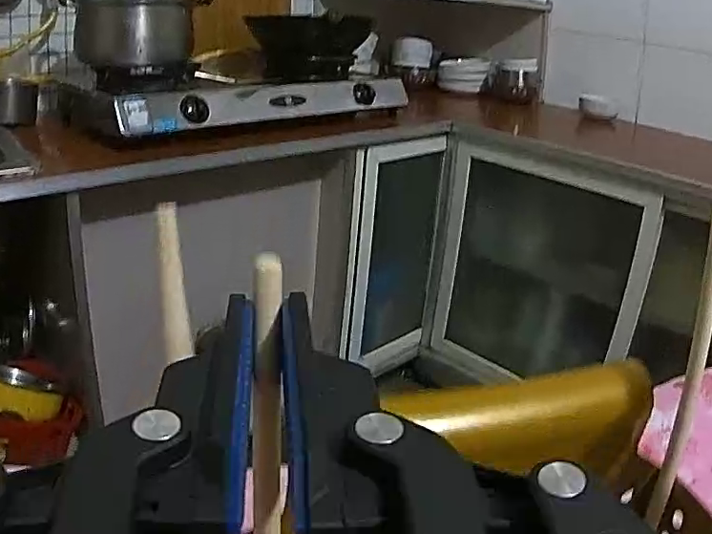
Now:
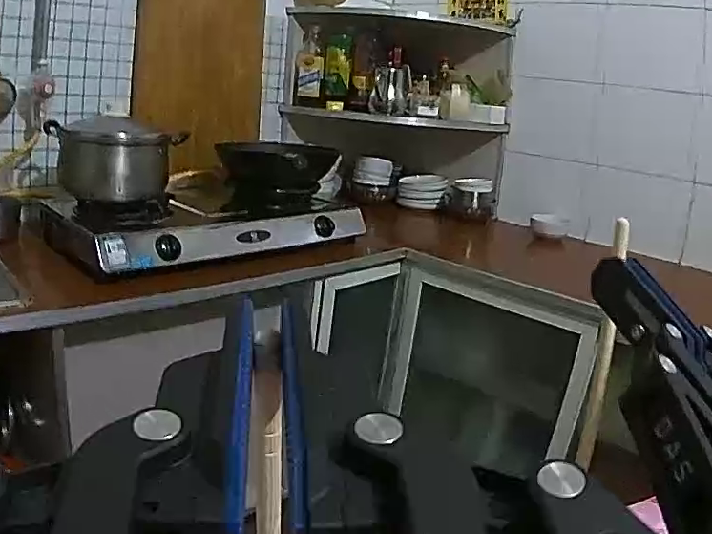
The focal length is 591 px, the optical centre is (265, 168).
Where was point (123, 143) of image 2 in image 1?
[143, 3]
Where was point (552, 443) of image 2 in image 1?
[616, 329]
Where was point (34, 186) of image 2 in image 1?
[53, 72]
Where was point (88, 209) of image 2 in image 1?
[108, 80]
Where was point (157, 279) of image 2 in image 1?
[183, 143]
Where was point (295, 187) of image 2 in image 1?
[331, 54]
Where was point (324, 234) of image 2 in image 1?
[364, 102]
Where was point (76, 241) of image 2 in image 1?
[96, 111]
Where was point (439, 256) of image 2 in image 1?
[488, 128]
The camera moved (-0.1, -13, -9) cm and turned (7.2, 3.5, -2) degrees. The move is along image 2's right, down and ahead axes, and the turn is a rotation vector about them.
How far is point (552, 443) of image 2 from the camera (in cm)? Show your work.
Match in image 1: (616, 329)
Lens distortion: too large to triangulate
Depth ≈ 113.9 cm
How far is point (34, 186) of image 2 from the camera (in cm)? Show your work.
Match in image 1: (53, 72)
Lens distortion: too large to triangulate
Depth ≈ 140.1 cm
